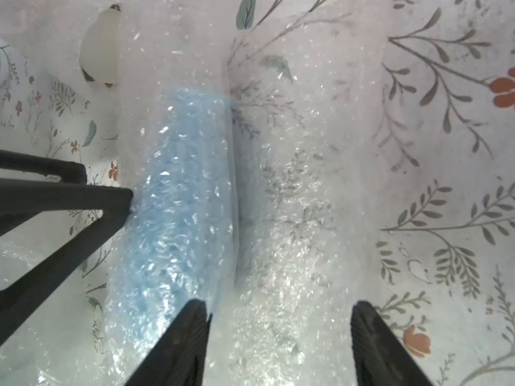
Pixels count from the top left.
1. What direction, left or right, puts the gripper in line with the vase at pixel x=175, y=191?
left
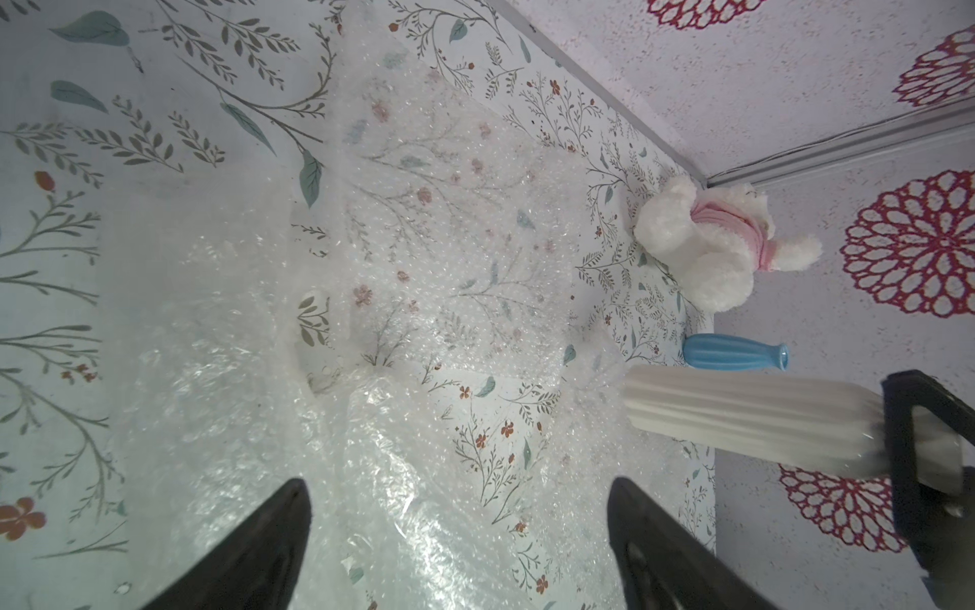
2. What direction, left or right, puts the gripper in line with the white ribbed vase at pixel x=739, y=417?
right
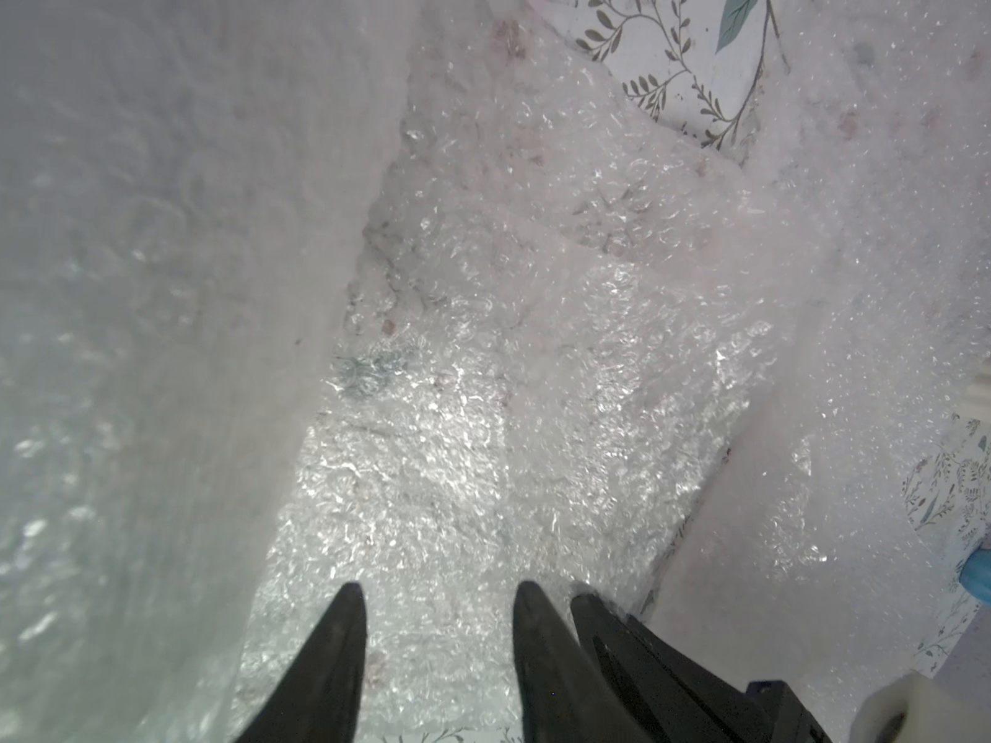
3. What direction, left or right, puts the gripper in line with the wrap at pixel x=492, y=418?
right
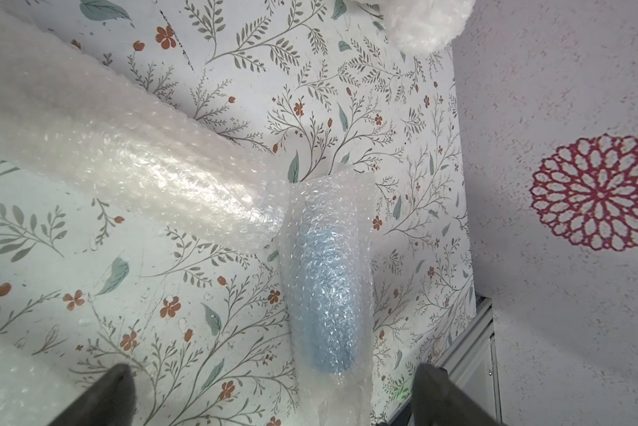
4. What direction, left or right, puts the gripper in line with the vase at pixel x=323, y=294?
right
